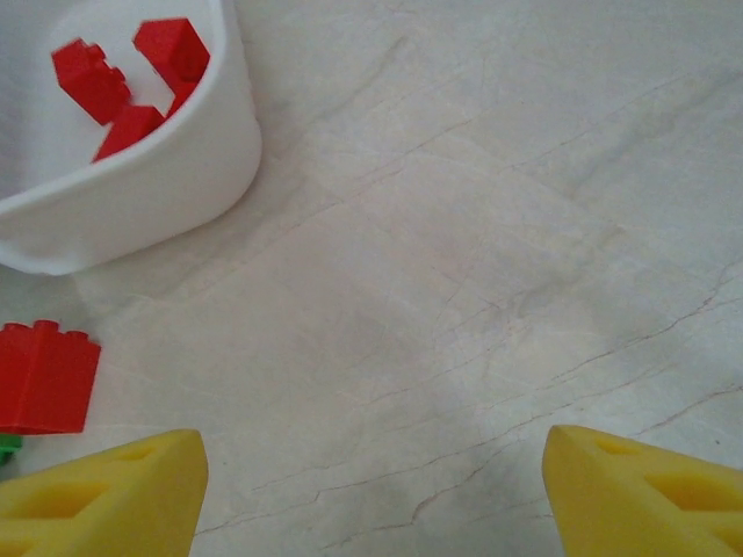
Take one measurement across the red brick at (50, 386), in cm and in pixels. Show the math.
Actual span ≈ 4.5 cm
Opposite edges: (50, 320), (50, 433)
Span in pixels = 433 − 320 = 113 px
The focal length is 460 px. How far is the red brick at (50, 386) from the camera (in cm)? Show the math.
Distance from the camera = focal length × actual span ÷ span in pixels = 460 × 4.5 ÷ 113 = 18.3 cm
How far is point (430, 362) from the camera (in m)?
0.17
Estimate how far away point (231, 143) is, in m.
0.19
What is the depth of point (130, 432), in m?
0.19
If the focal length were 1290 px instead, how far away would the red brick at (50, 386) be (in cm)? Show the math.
Distance from the camera = focal length × actual span ÷ span in pixels = 1290 × 4.5 ÷ 113 = 51.4 cm
